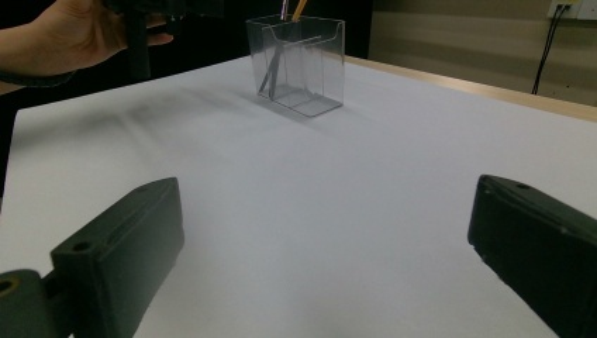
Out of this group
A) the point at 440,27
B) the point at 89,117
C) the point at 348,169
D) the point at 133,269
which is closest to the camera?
the point at 133,269

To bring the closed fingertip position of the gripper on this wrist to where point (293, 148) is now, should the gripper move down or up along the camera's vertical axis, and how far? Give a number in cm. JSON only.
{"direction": "up", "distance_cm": 2.7}

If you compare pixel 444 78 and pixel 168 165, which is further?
pixel 444 78

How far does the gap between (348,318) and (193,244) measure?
4.60 inches

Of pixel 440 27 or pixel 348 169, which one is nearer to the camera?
pixel 348 169

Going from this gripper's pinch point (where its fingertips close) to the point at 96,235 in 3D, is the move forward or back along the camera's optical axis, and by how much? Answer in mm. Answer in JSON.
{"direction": "back", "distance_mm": 52}

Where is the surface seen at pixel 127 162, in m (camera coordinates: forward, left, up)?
(0.317, 0.177, 0.006)

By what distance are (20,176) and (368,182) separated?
0.35 meters

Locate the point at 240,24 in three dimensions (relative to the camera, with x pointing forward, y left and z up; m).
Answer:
(0.813, 0.154, 0.384)

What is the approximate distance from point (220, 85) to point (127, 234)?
1.525ft

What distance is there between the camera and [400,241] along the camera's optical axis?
0.20 m

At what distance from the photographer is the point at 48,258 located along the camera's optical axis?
21.5cm

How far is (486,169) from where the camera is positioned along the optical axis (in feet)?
0.84

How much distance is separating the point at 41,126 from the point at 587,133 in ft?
2.10

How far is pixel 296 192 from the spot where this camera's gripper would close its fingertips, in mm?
142

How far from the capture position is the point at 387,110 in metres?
0.37

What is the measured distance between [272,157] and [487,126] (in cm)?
22.7

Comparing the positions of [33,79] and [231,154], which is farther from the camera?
[33,79]

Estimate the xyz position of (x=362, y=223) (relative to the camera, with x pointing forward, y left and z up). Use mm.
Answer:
(217, -46, -39)

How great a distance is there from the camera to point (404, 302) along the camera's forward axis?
165 mm

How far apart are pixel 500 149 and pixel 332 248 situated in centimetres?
19.3

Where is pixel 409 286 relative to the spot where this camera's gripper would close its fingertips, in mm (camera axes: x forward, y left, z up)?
(60, -54, -60)

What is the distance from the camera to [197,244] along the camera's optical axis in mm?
215

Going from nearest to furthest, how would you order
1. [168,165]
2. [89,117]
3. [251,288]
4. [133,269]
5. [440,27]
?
[133,269] → [251,288] → [168,165] → [89,117] → [440,27]

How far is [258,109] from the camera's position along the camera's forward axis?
1.321 ft

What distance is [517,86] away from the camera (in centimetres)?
129.9

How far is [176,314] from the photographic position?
171mm
